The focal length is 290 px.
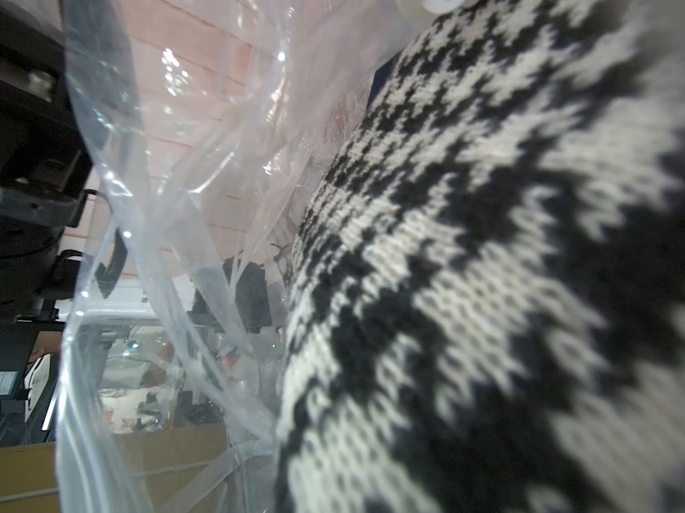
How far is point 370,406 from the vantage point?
5.4 centimetres

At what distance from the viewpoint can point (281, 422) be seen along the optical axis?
6.9 cm

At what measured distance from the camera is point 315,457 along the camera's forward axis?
59mm

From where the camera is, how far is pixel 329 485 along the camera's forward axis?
5.5cm

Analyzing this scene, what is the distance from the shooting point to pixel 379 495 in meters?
0.05

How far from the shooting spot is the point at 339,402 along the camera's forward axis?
5.9cm

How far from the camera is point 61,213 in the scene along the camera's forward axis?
0.401ft

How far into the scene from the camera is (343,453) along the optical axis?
54 millimetres
